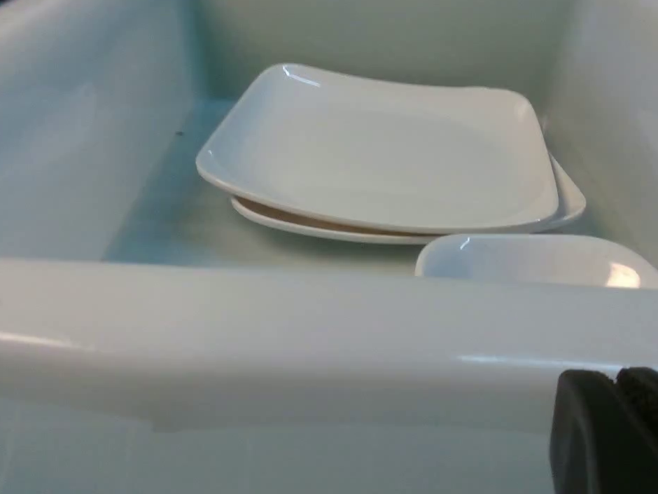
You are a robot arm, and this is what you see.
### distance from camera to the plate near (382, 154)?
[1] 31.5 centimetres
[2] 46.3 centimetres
[2] 46.3 centimetres

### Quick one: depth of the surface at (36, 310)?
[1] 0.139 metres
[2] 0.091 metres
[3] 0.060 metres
[1] 0.139 metres

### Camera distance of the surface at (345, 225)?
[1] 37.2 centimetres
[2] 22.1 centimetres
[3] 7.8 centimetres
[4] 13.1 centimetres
[1] 37.2 centimetres

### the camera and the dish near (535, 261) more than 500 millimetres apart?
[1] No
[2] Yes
[1] No

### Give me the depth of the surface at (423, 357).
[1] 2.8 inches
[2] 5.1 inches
[2] 5.1 inches

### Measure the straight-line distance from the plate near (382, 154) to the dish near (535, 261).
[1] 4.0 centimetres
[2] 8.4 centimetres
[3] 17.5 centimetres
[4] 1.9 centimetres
[3] 17.5 centimetres

